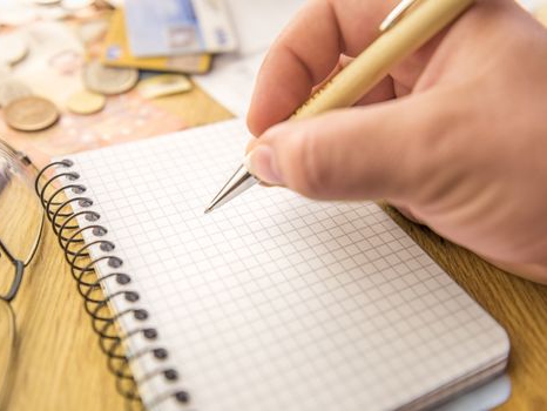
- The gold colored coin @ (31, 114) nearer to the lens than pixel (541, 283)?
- no
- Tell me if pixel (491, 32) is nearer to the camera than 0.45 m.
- yes
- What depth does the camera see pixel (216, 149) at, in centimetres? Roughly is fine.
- around 35 cm
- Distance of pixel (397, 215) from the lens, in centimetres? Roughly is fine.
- around 34 cm
